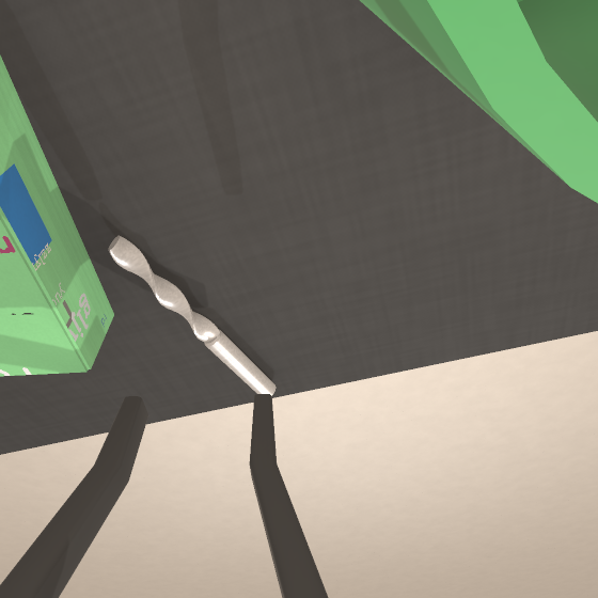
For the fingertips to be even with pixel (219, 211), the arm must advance 0.039m.
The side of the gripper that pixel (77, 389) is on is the left.
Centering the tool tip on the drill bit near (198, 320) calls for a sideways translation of 0.005m left.
